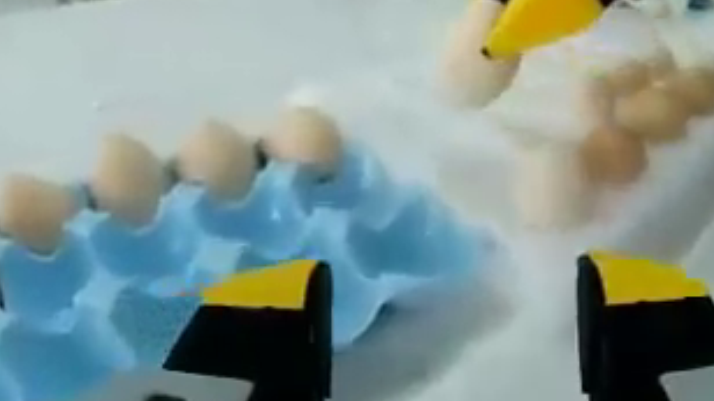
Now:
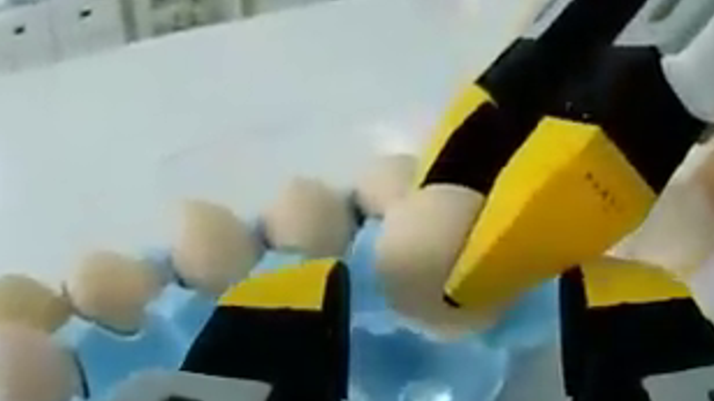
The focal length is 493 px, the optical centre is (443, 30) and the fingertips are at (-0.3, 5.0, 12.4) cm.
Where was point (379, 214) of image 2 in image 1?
[278, 157]
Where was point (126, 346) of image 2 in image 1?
[43, 265]
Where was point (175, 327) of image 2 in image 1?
[90, 248]
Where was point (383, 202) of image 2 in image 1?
[283, 148]
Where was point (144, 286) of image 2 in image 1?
[62, 210]
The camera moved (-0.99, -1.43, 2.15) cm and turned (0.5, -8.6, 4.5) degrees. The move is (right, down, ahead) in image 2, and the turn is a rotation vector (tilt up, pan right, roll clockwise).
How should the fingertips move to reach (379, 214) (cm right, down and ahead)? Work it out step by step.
In image 1: (278, 157)
Lens distortion: small
Corrected for the turn = (278, 157) rotated by (-0.5, 8.6, -4.5) degrees = (367, 166)
Parallax in y = 166 - 214 = -48 px
Pixels from centre = 166 - 30 = 136 px
Depth = (focal length × move down - pixels from centre × move ahead) / parallax = (493 × (-1.43) - 136 × 2.15) / (-48) = (-704.99 - 292.4) / (-48) = -997.39 / (-48) = 20.8 cm
Right of the camera ≈ -2.9 cm
Down from the camera ≈ 8.2 cm
From the fingertips = (right, down, depth) - fingertips = (-2.9, 8.2, 20.8) - (-0.3, 5.0, 12.4) = (-2.6, 3.2, 8.4) cm
Would the fingertips close on that exact spot? no
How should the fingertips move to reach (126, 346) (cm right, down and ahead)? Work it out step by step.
In image 1: (43, 265)
Lens distortion: too large to triangulate
Estimated depth ≈ 13.2 cm
Right of the camera ≈ -12.3 cm
Down from the camera ≈ 12.3 cm
From the fingertips = (right, down, depth) - fingertips = (-12.3, 12.3, 13.2) - (-0.3, 5.0, 12.4) = (-12.0, 7.3, 0.8) cm
Would the fingertips close on that exact spot? no
